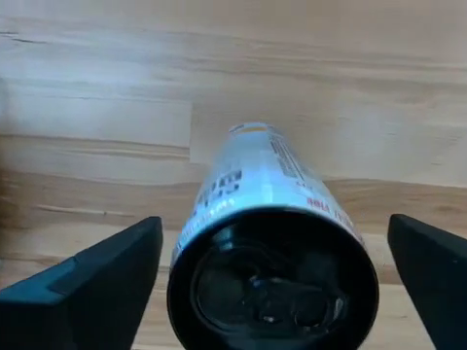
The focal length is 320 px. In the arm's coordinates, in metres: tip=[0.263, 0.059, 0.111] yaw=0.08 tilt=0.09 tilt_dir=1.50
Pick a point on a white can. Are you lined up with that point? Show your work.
White can: at (268, 262)
Going straight down, the gripper lands at: (275, 232)
Error right in the image ≈ -0.006 m
Error up in the image ≈ 0.006 m (measured parallel to the ground, though from here the point appears below the landing spot)
Image right, in the arm's axes = (cos(yaw), sin(yaw)) = (cos(0.08), sin(0.08)) = (0.997, 0.080)
Image up, in the arm's axes = (-sin(yaw), cos(yaw)) = (-0.080, 0.997)
Move = error right × image right + error up × image up = -0.006 × (0.997, 0.080) + 0.006 × (-0.080, 0.997) = (-0.006, 0.006) m
Goal = tip + move = (0.263, 0.059) + (-0.006, 0.006) = (0.257, 0.065) m
Distance to move = √((-0.006)² + 0.006²) = 0.008 m
Lined up (within 0.02 m)? 0.008 < 0.02, so yes
